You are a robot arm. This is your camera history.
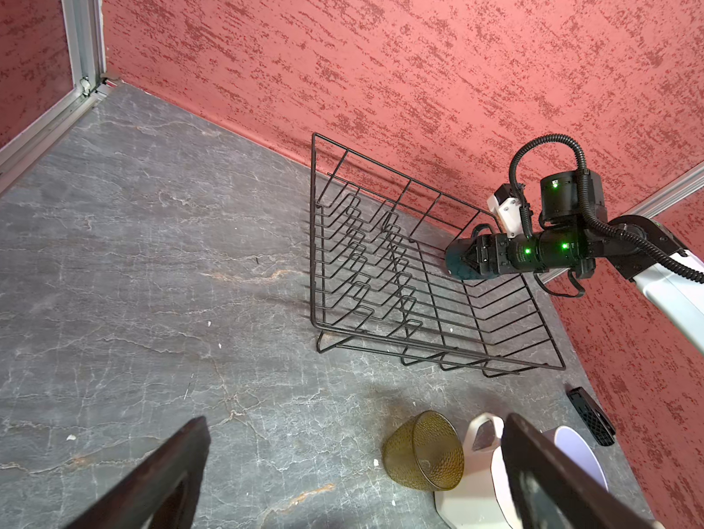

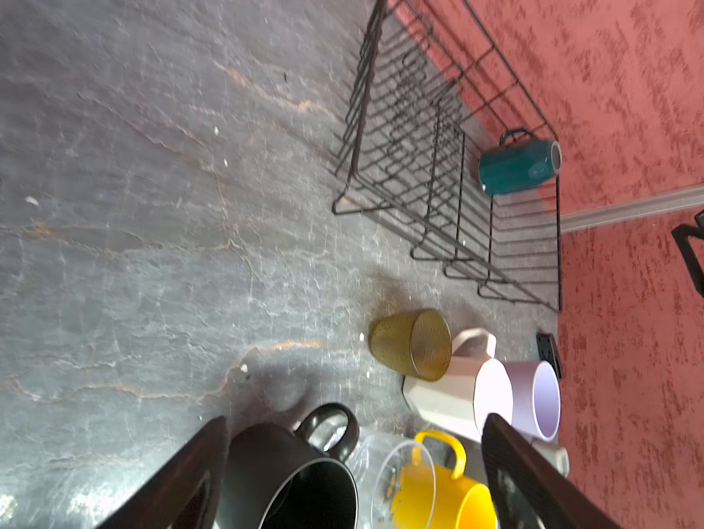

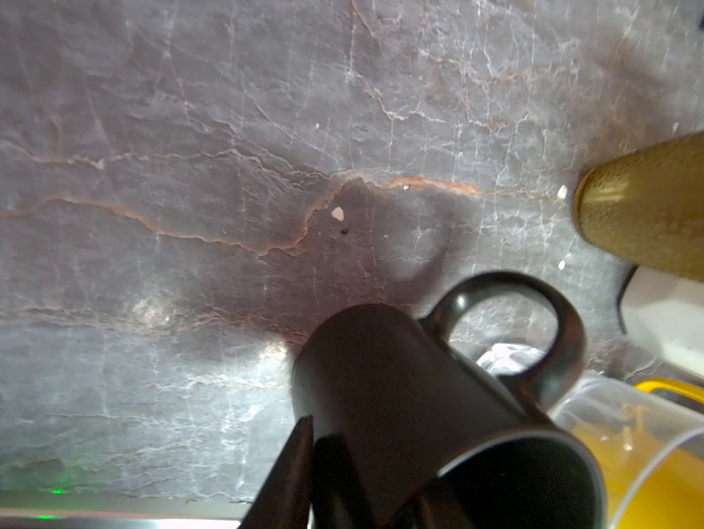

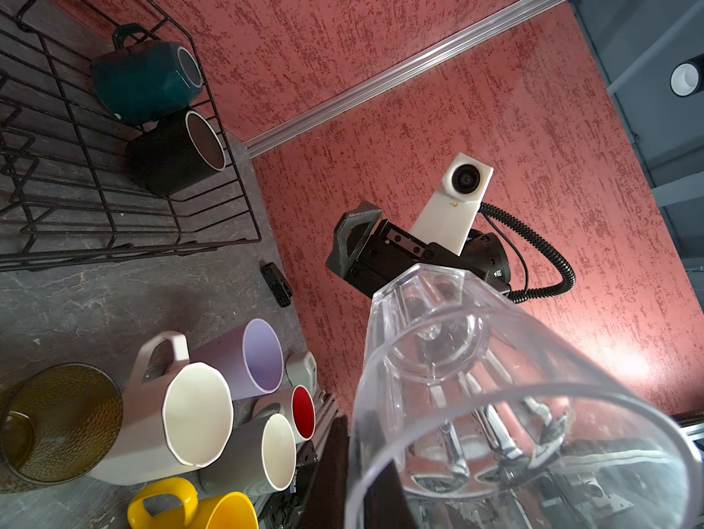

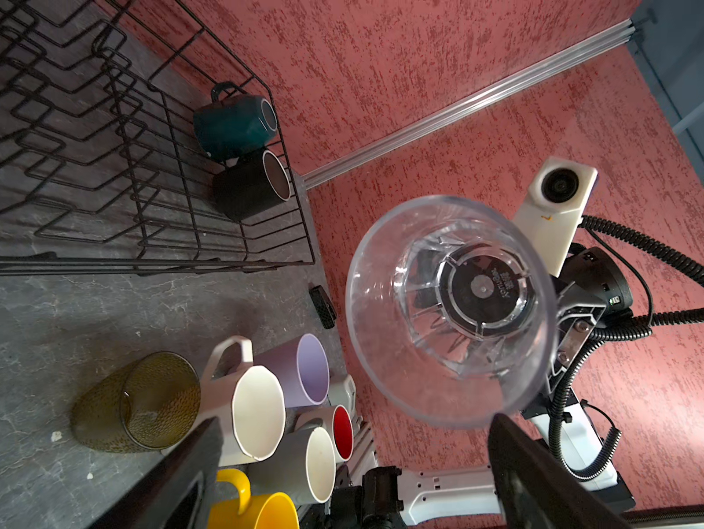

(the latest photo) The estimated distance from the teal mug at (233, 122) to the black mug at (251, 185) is 10 centimetres.
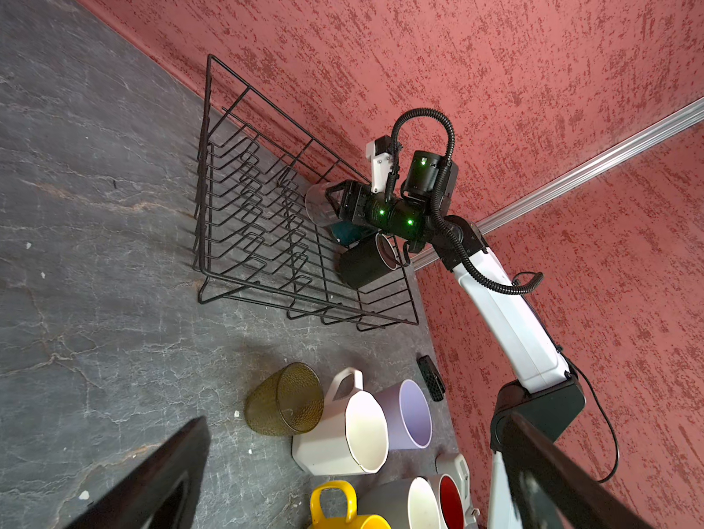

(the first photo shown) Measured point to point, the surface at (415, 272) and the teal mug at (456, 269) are 8 centimetres apart.
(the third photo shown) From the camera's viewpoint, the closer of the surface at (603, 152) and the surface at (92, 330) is the surface at (92, 330).
